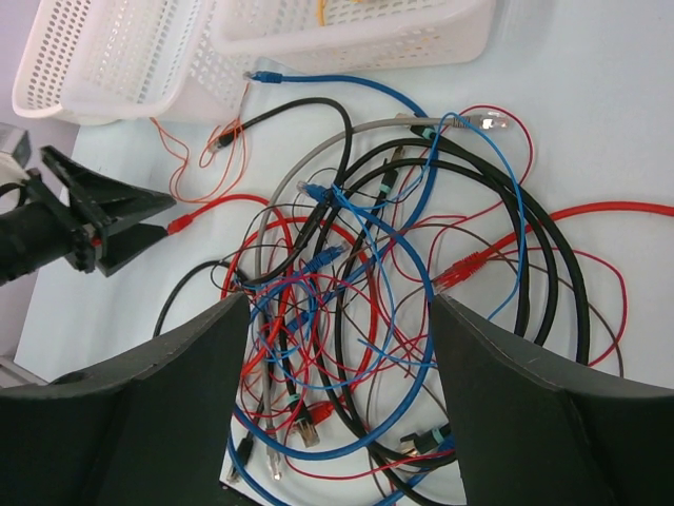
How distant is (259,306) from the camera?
36.5 centimetres

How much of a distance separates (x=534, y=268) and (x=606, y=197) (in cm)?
6.6

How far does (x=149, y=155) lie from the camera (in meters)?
0.57

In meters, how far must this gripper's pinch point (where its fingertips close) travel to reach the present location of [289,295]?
0.23

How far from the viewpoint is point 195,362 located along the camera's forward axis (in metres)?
0.10

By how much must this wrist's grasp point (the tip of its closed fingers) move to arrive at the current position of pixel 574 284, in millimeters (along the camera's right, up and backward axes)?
(145, -1, -104)

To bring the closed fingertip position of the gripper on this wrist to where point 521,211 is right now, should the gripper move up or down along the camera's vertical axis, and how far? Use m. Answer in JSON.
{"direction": "up", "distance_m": 0.045}

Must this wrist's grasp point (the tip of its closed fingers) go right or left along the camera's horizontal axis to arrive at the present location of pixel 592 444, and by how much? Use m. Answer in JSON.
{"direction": "right", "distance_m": 0.035}

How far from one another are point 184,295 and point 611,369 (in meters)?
0.41

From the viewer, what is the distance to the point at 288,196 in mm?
423

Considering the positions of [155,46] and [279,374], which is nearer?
[279,374]

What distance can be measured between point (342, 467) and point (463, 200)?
9.35 inches

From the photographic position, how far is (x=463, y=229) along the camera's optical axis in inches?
12.67

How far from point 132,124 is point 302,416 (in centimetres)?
51.1

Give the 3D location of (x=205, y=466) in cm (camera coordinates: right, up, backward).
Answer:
(-3.4, -5.3, -10.2)

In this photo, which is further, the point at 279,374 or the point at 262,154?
the point at 262,154

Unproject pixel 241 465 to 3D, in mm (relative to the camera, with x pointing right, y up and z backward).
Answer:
(-88, -185, -361)

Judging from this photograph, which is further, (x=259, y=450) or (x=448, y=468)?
(x=259, y=450)

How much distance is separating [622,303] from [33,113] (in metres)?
0.76

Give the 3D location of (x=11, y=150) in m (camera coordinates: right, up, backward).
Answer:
(-0.312, 0.100, -0.384)

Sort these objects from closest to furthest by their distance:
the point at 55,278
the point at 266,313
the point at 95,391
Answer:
the point at 95,391 < the point at 266,313 < the point at 55,278

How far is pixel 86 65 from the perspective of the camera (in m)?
0.52

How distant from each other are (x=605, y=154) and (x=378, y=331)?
0.691ft

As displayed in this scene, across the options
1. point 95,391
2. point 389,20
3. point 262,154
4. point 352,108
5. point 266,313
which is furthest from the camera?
point 262,154

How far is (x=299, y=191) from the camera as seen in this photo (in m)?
0.38

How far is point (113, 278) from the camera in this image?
0.56 meters

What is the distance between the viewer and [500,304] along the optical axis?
0.977 feet
